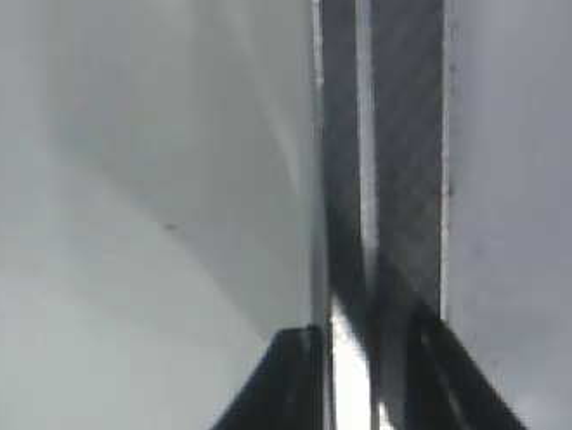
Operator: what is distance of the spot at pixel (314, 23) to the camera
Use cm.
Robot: 10.8
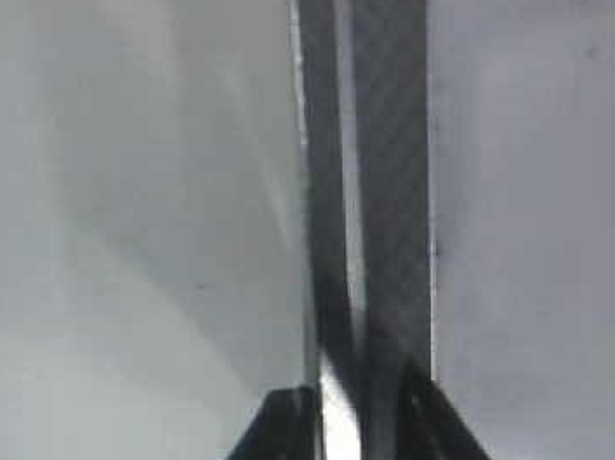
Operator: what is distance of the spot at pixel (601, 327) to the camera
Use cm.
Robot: 12.3
